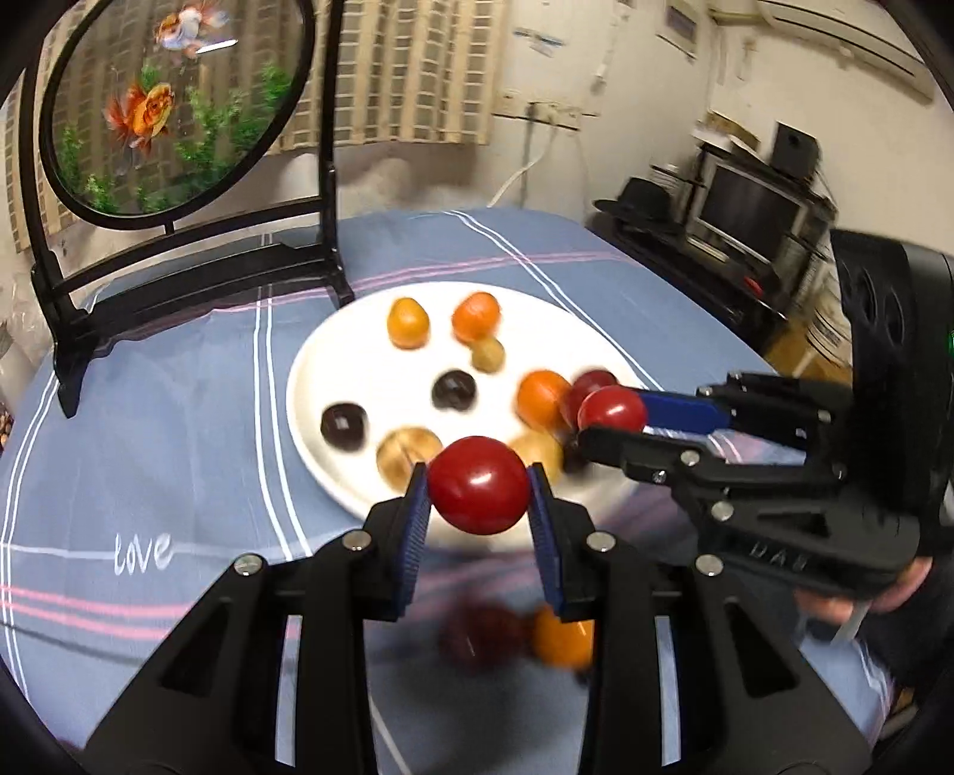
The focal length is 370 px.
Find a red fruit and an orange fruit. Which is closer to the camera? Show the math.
Red fruit: pixel (479, 483), depth ≈ 10.2 cm
Orange fruit: pixel (561, 635), depth ≈ 13.1 cm
Comparison: 10.2 < 13.1
Closer: red fruit
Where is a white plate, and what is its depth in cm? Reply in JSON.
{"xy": [310, 381], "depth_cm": 23.8}
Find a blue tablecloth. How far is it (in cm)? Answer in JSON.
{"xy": [179, 417], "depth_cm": 21.6}
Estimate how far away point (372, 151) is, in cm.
83.2
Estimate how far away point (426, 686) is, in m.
0.129
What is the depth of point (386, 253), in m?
0.431
